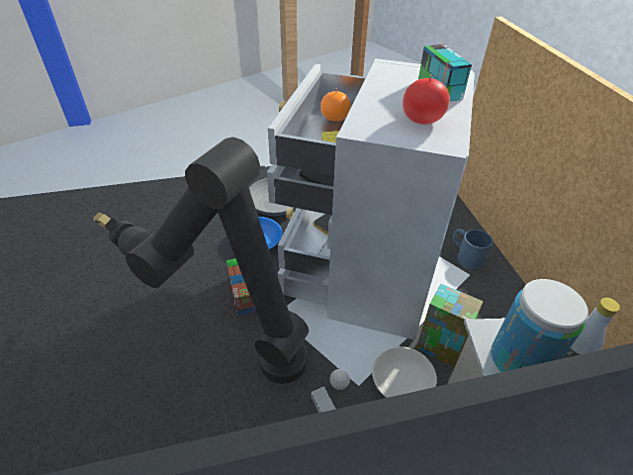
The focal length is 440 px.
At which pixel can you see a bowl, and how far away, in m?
(403, 371), 0.921 m

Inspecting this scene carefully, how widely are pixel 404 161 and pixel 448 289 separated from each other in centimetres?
32.0

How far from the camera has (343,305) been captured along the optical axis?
0.972 meters

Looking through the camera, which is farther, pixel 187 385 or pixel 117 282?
pixel 117 282

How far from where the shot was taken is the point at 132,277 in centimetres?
110.3

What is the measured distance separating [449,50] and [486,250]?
507 millimetres

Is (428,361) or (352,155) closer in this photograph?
(352,155)

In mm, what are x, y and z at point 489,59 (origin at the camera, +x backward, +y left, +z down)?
(-1370, -531, -547)

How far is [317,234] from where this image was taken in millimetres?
1068

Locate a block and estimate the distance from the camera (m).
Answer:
(321, 400), 0.857 m

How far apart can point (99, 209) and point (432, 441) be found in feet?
3.935

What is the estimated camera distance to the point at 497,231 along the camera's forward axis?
1462 mm

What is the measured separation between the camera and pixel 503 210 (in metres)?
1.409

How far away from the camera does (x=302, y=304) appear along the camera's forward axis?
3.444 feet

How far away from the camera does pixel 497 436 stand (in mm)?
404

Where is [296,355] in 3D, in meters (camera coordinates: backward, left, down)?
(-0.901, 0.041, 0.239)

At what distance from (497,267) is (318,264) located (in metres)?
0.505

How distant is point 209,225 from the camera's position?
124.9cm

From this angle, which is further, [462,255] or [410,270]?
[462,255]

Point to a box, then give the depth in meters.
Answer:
[447, 324], 0.867 meters
